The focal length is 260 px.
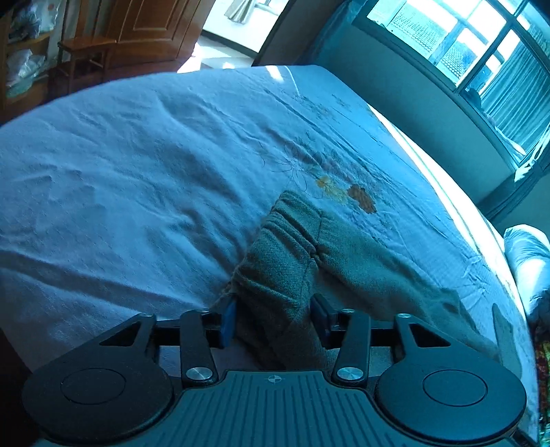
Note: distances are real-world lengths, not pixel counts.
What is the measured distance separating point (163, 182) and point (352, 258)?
18.9cm

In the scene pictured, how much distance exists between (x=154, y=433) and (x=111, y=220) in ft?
0.569

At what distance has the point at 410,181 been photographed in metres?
0.597

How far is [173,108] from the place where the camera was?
0.288 meters

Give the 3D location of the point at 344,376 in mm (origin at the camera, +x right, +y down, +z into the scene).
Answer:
(19, 37, 61)

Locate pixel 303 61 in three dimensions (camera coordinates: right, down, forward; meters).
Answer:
(0.170, -1.062, 1.270)

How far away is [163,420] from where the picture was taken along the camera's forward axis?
0.043 meters

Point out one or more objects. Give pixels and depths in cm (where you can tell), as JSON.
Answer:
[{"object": "gathered elastic waistband", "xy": [293, 224], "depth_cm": 20.7}, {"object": "light blue bed sheet", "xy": [138, 164], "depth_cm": 21.3}, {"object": "wooden chair", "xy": [87, 43]}]

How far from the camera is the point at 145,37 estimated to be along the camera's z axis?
1.219 meters

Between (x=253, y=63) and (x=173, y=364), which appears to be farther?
(x=253, y=63)

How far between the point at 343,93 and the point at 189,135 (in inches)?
34.82

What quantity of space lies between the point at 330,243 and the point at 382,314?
83 mm

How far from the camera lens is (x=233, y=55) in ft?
7.662

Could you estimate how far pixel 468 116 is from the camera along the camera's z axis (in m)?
1.215

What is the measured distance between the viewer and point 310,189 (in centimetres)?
33.7

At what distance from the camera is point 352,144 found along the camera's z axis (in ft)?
1.757

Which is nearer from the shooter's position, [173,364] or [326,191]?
[173,364]

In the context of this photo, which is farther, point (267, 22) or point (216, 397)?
point (267, 22)
